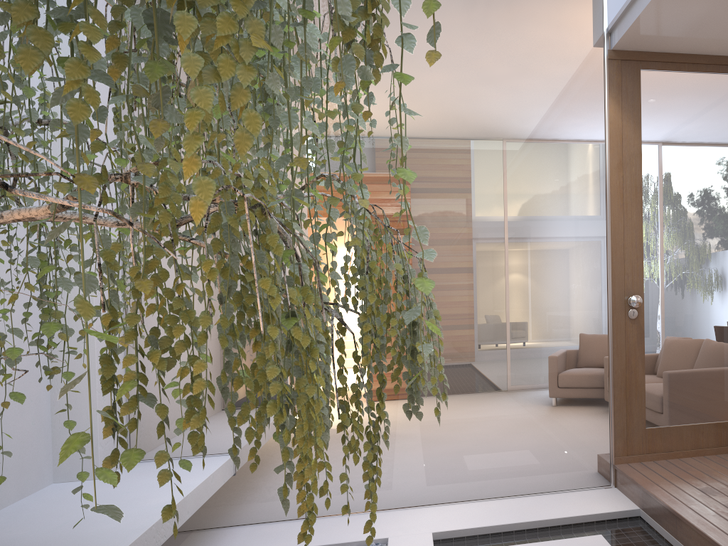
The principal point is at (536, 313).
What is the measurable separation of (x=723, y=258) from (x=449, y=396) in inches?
73.2

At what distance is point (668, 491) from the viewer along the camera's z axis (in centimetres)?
304

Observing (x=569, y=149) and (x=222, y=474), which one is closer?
(x=222, y=474)

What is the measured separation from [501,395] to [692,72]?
225cm

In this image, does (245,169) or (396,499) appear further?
(396,499)

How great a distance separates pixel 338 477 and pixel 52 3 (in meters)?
2.86

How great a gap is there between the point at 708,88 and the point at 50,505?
389 cm

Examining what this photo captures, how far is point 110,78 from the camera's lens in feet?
2.04

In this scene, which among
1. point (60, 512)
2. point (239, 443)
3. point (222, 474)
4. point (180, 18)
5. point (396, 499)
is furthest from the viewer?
point (396, 499)

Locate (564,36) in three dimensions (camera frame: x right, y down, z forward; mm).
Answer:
(155, -1611, 3478)

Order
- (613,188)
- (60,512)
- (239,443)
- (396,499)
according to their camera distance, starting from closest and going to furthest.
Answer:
(239,443) → (60,512) → (396,499) → (613,188)

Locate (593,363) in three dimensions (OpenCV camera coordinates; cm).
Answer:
(37, 30, 354)

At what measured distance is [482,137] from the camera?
339 cm

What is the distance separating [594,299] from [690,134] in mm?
1176

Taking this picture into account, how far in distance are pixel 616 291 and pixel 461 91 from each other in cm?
146

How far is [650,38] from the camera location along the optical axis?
3.39 m

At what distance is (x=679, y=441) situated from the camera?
12.0ft

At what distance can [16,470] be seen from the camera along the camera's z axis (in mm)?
2464

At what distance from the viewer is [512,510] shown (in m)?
3.25

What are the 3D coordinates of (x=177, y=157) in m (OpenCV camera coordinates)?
(-0.51, -0.22, 0.84)

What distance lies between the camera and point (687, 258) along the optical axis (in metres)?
3.66

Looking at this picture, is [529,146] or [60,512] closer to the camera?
[60,512]

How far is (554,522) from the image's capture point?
122 inches
